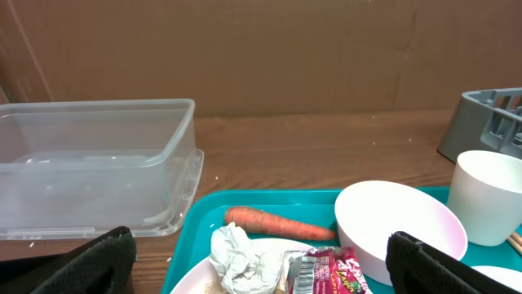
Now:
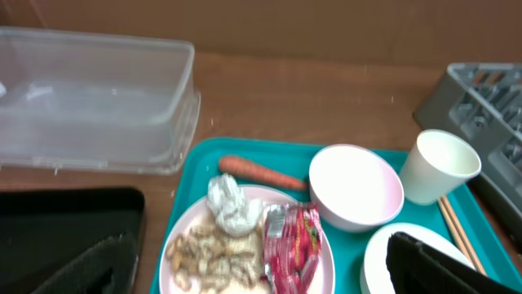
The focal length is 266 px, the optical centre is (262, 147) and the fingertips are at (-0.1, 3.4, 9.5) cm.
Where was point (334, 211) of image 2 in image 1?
[377, 257]
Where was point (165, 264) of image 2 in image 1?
out of view
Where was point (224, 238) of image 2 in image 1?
out of view
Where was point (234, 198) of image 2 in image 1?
[244, 252]
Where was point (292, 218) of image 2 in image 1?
[324, 271]
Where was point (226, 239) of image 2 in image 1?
out of view
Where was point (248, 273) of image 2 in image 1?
out of view
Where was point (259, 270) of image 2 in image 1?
out of view
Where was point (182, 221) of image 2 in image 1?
[179, 288]
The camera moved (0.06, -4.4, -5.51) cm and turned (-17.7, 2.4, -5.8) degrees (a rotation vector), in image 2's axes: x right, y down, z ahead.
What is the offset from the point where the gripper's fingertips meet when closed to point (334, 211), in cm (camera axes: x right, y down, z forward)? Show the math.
Same point in image 1: (377, 257)
Lens distortion: small
With the camera's turn undone = (377, 257) rotated by (17.7, -2.4, 5.8) degrees = (349, 178)
Disparity in y = 178 - 211 = -33 px
Pixels from centre = 178 - 147 = 31 px
Depth = (focal length × move down - pixels from centre × move ahead) / disparity = (266 × (-4.4) - 31 × (-5.51)) / (-33) = (-1170.4 - (-170.81)) / (-33) = -999.59 / (-33) = 30.3 cm
Right of the camera = (x - centre x) × depth / focal length = (334 - 262) × 30.3 / 266 = 8.2 cm
Down from the camera = (y - centre y) × depth / focal length = (211 - 147) × 30.3 / 266 = 7.3 cm
Offset = (right, down, depth) - fingertips = (8.2, 7.3, 30.3) - (-0.1, 3.4, 9.5) = (8.3, 3.9, 20.8) cm
Between the fingers? no
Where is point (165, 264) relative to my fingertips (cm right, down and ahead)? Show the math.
Same point in image 1: out of view, so can't triangulate
Depth ≈ 27.6 cm
Right of the camera = (x - centre x) × depth / focal length = (165 - 262) × 27.6 / 266 = -10.1 cm
Down from the camera = (y - centre y) × depth / focal length = (264 - 147) × 27.6 / 266 = 12.1 cm
Offset = (right, down, depth) - fingertips = (-10.1, 12.1, 27.6) - (-0.1, 3.4, 9.5) = (-10.0, 8.7, 18.1) cm
Between the fingers? no
